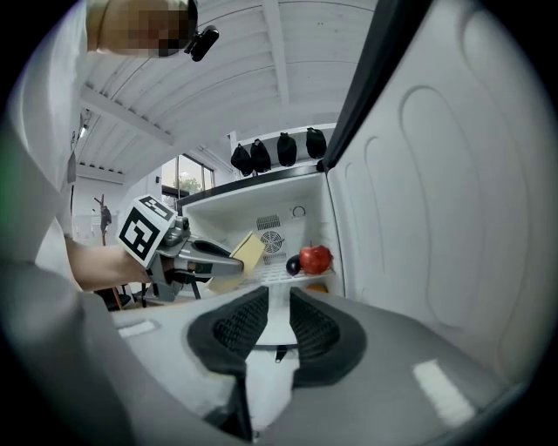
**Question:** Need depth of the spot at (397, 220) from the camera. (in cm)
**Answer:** Roughly 8.8 cm

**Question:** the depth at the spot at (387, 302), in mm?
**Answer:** Roughly 103 mm

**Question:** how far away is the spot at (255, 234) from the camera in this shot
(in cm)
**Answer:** Roughly 50.7 cm

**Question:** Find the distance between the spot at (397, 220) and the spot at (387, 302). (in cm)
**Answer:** Roughly 9.0 cm

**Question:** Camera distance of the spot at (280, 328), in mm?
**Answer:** Roughly 345 mm

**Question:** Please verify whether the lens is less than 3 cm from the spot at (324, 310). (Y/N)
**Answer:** N

